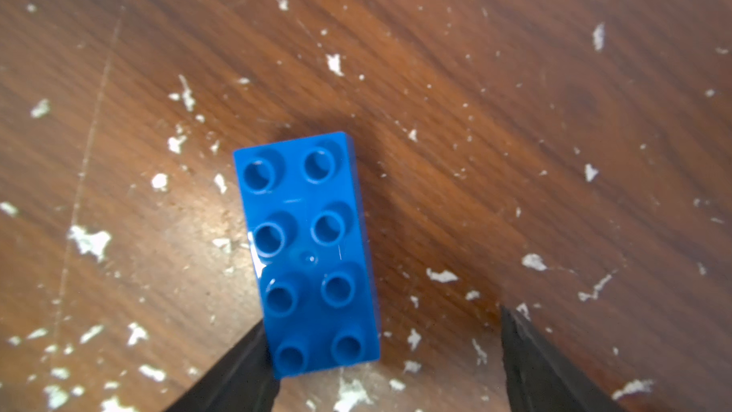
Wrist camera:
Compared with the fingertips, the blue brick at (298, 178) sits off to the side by 1.0 inches left.
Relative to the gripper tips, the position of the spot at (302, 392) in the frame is lower.
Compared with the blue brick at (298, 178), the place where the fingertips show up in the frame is lower.
